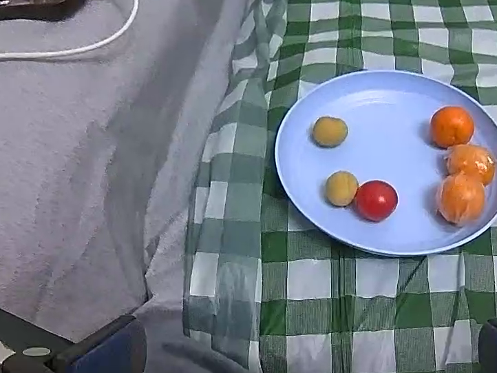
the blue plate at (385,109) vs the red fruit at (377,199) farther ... blue plate
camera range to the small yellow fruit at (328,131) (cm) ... 43.0
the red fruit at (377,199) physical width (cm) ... 3.1
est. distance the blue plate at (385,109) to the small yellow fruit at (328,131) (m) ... 0.067
